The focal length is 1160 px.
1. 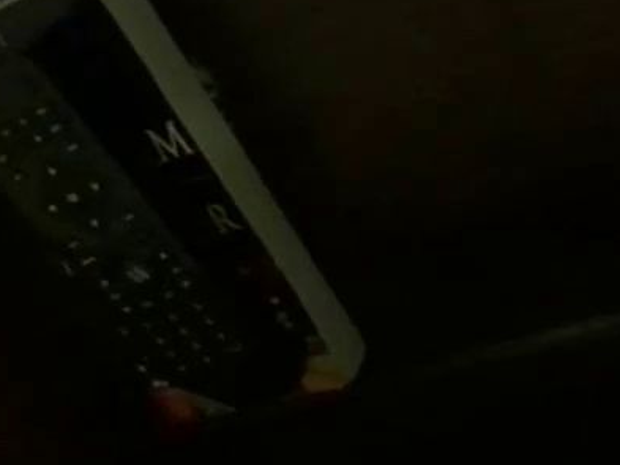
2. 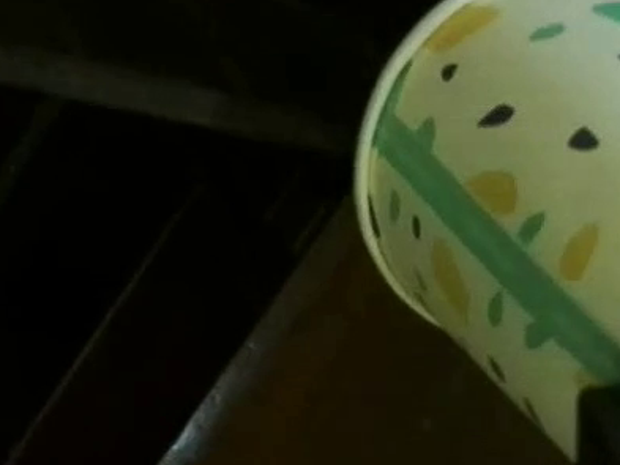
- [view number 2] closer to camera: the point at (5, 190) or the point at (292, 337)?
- The point at (292, 337)
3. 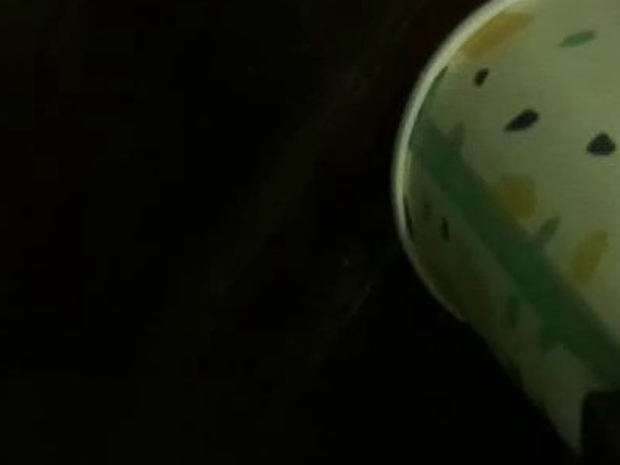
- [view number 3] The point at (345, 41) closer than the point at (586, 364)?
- Nope
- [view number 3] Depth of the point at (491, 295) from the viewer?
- 0.196 metres
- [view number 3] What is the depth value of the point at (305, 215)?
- 0.270 metres
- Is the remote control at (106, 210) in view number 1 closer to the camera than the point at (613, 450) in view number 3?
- Nope
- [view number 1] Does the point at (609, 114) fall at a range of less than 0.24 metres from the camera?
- Nope
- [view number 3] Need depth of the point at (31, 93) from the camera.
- 0.242 metres
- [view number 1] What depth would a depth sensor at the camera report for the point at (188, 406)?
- 0.500 metres
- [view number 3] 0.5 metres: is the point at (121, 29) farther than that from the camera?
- Nope
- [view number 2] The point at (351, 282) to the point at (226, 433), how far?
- 0.046 metres
